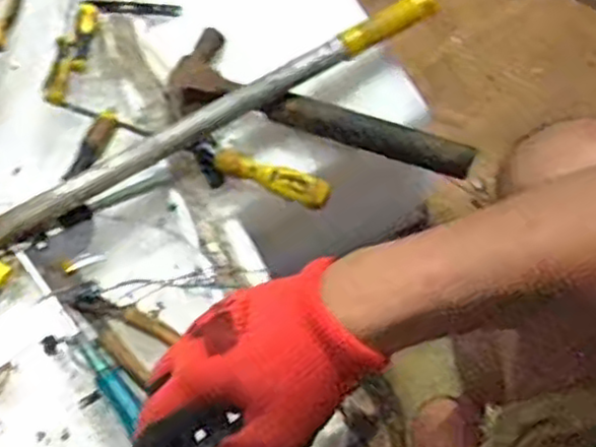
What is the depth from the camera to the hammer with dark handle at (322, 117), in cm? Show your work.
Edge pixels: (189, 53), (462, 179)
Real size across the line of sight ≈ 28.9 cm
Size in pixels = √((462 − 189)² + (179 − 53)²) = 301 px
Focal length ≈ 720 px
Distance = focal length × real size / size in pixels = 720 × 28.9 / 301 = 69.1 cm
